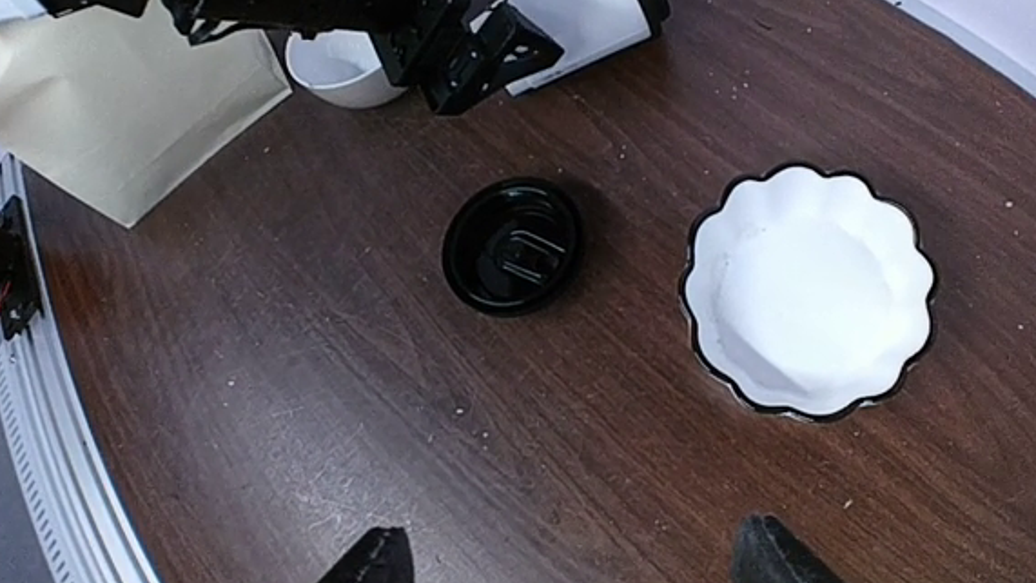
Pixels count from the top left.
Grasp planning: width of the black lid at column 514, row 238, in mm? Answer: Somewhere near 86 mm.
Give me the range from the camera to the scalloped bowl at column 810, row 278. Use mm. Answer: 334 mm.
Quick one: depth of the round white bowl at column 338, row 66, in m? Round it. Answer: I'd say 0.46 m.
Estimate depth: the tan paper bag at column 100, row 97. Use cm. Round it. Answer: I'd say 37 cm.
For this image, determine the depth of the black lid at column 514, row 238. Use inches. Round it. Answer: About 15 in.
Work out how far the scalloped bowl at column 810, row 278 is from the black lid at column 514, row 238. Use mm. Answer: It comes to 180 mm.
